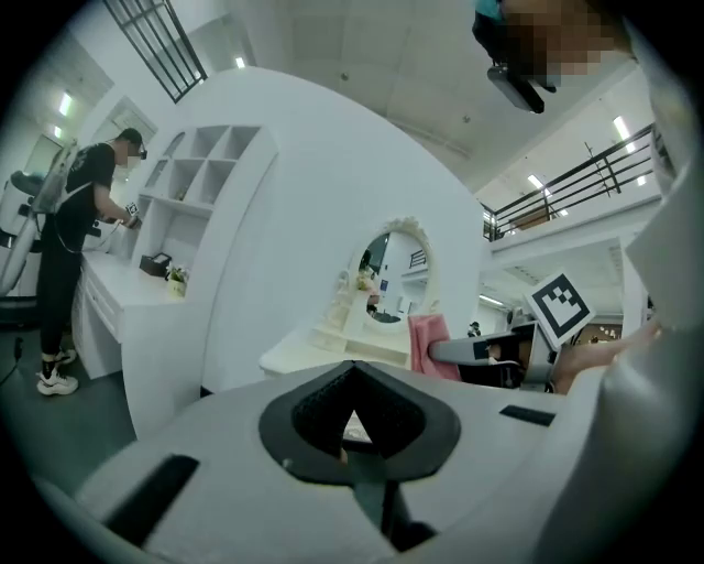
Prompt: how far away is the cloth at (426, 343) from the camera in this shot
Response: 198 millimetres

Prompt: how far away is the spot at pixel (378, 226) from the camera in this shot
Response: 993 millimetres

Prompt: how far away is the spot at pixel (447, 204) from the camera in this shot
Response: 1038 millimetres

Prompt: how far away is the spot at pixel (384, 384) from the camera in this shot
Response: 74 millimetres

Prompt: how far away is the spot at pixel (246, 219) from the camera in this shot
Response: 946 millimetres

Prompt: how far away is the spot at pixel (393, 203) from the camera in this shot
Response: 1018 millimetres

